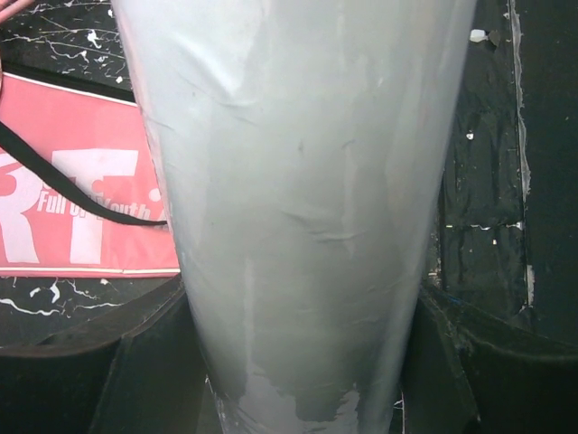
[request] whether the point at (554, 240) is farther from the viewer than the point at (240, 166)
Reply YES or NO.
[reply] YES.
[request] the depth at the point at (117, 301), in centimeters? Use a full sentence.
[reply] Measured from the camera, the point at (117, 301) is 34.8 cm away.
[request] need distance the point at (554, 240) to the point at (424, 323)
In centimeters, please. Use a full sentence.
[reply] In the real scene, the point at (554, 240) and the point at (424, 323) are separated by 26.5 cm, point to point.
